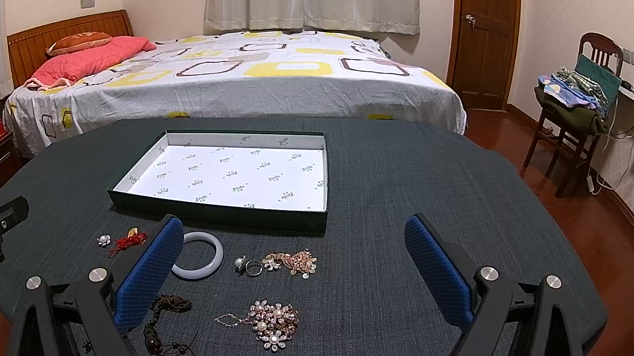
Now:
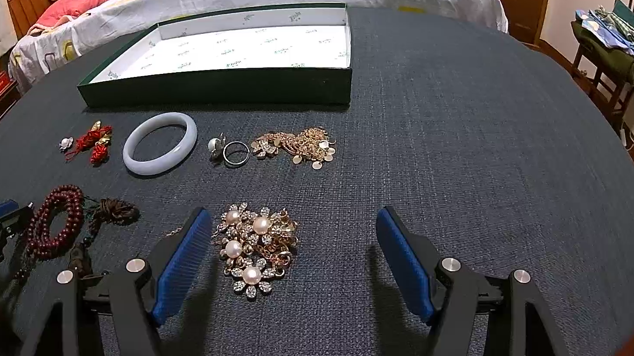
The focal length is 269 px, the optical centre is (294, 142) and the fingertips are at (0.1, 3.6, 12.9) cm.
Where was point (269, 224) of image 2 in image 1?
[281, 312]
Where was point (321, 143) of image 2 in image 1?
[308, 261]
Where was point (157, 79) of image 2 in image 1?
[185, 205]
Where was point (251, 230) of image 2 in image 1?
[271, 316]
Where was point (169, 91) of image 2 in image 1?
[194, 213]
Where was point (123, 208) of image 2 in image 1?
[180, 302]
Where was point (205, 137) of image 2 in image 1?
[228, 253]
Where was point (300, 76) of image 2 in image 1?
[292, 216]
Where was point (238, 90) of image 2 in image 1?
[249, 220]
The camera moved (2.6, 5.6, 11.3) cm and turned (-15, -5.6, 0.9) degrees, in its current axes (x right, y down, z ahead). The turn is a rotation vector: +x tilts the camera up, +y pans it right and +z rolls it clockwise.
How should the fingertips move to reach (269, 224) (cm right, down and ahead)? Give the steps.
In image 1: (281, 312)
Lens distortion: large, but it mostly cancels out here
With the camera's turn undone = (281, 312) rotated by (15, 5.6, -0.9) degrees = (309, 226)
Parallax in x = 309 − 269 = 40 px
Pixels from centre = 309 − 294 = 15 px
Depth = (focal length × move right − pixels from centre × move ahead) / parallax = (269 × 2.6 − 15 × 11.3) / 40 = (699.4 − 169.5) / 40 = 529.9 / 40 = 13.2 cm
Right of the camera ≈ -1.3 cm
Down from the camera ≈ 4.2 cm
From the fingertips = (right, down, depth) − fingertips = (-1.3, 4.2, 13.2) − (0.1, 3.6, 12.9) = (-1.4, 0.6, 0.3) cm
Would the fingertips close on that exact spot? yes
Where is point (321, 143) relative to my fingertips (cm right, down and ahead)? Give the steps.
In image 1: (308, 261)
Lens distortion: too large to triangulate
Estimated depth ≈ 18.8 cm
Right of the camera = (x − centre x) × depth / focal length = (321 − 294) × 18.8 / 269 = 1.9 cm
Down from the camera = (y − centre y) × depth / focal length = (143 − 142) × 18.8 / 269 = 0.1 cm
From the fingertips = (right, down, depth) − fingertips = (1.9, 0.1, 18.8) − (0.1, 3.6, 12.9) = (1.8, -3.5, 5.9) cm
Would the fingertips close on that exact spot? no
